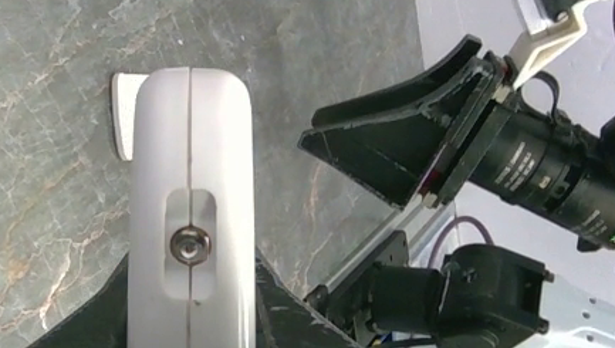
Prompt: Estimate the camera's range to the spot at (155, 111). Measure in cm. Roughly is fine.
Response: About 8 cm

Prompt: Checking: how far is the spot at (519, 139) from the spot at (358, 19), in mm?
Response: About 289 mm

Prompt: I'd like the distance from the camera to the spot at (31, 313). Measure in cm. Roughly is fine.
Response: About 28 cm

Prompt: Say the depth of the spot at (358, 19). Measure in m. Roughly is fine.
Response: About 0.63 m

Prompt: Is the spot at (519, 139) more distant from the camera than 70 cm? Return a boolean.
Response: False

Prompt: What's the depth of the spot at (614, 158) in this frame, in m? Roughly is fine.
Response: About 0.37 m

